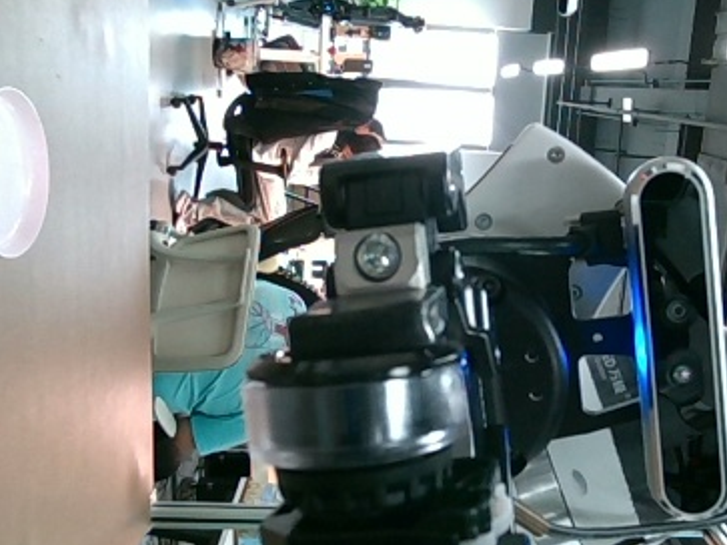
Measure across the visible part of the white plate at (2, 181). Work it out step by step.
Physical size ≈ 17.7 cm
Endpoints: (2, 89), (2, 257)
Size in pixels = 257 - 89 = 168 px
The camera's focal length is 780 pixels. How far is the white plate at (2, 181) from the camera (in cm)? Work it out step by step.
Depth = focal length * physical size / size in pixels = 780 * 17.7 / 168 = 82.2 cm
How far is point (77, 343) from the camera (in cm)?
111.1
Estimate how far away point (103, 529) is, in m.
1.256
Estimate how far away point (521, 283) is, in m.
0.247
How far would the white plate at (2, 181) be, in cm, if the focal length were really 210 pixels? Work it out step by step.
Depth = focal length * physical size / size in pixels = 210 * 17.7 / 168 = 22.1 cm
